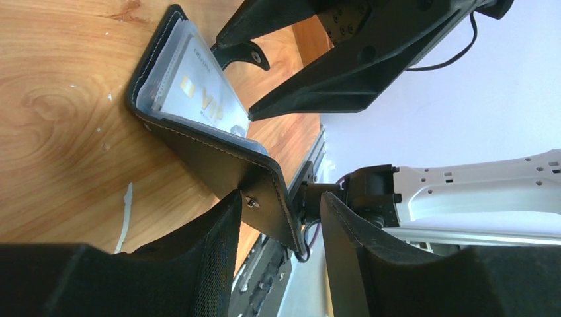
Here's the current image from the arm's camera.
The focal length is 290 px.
Q: camera to pixel (471, 174) longer than camera to pixel (393, 88)? (yes/no)
A: No
Q: Need the farther of pixel (278, 144) and pixel (421, 57) from the camera.
A: pixel (278, 144)
Q: Tell me the distance between pixel (497, 104) and pixel (471, 174). Report lengths in m. No need to be exact.
A: 0.37
Q: I want to know how far pixel (215, 200) is from the camera. Report lengths in m. No need to be exact.
A: 0.21
